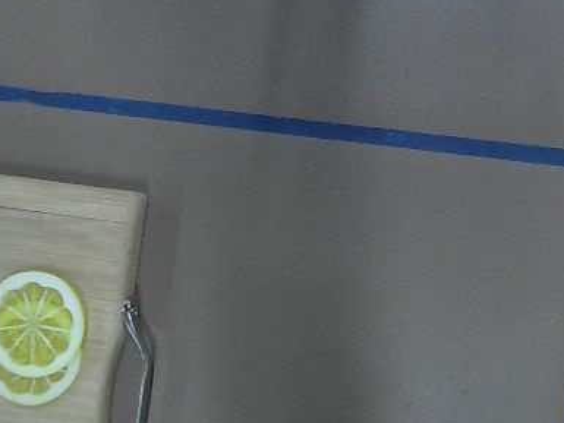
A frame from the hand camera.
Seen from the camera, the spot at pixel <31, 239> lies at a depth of 40.4 cm.
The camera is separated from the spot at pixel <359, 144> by 38.9 cm.
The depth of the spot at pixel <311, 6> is 39.4 cm.
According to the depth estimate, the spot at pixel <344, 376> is 39.0 cm from the camera.
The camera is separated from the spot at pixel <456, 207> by 38.0 cm.
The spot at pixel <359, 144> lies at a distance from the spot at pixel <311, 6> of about 8.6 cm.
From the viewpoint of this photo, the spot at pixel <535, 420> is 37.1 cm away.
